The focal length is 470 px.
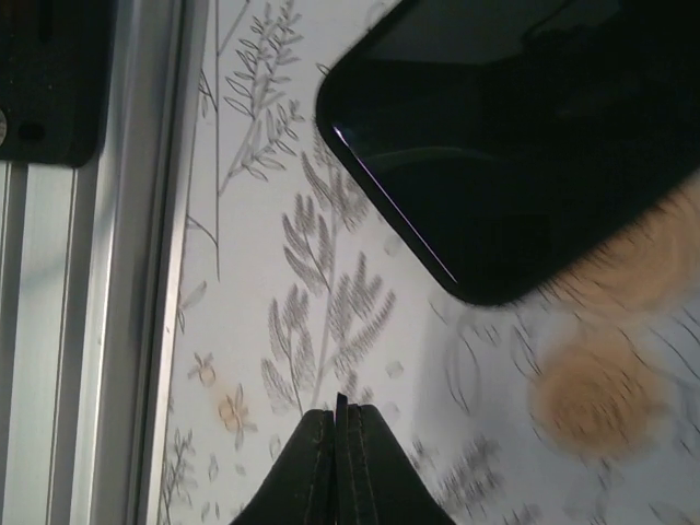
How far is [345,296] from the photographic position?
5.28 inches

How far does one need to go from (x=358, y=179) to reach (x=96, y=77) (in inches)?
3.68

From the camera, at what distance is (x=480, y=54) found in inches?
4.53

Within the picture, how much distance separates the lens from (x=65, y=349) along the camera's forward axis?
0.157m

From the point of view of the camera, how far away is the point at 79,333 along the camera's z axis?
0.513 feet

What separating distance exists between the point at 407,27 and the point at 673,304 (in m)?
0.093

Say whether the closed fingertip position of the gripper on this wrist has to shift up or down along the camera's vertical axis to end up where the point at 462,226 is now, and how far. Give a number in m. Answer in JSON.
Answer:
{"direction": "up", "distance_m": 0.044}

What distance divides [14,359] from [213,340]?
80 mm

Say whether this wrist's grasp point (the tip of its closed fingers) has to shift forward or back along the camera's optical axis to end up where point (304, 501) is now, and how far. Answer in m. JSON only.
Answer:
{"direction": "back", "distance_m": 0.036}

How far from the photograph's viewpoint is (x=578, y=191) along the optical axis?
112 millimetres

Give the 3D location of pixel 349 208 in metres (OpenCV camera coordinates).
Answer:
(0.000, -0.015, 0.133)

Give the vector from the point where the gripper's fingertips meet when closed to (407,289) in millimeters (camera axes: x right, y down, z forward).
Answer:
(17, -27, 34)

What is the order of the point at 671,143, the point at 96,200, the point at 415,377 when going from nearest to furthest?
the point at 671,143, the point at 415,377, the point at 96,200

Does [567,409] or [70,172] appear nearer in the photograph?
[567,409]

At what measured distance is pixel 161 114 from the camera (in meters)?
0.151

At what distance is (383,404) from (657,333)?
71 millimetres

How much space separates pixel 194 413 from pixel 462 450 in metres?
0.083

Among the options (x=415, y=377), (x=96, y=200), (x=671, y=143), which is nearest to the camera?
(x=671, y=143)

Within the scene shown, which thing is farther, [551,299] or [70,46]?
[70,46]

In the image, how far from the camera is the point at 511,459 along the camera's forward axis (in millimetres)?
123

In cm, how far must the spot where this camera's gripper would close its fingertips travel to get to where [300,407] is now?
4.6

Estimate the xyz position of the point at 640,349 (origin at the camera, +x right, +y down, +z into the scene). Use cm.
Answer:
(7.0, 2.1, 11.5)

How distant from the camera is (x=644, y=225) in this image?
114 millimetres

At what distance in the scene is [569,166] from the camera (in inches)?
4.41

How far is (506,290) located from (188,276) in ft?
0.312

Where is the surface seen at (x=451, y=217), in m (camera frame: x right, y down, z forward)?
(0.025, -0.011, 0.119)

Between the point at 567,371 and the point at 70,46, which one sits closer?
the point at 567,371
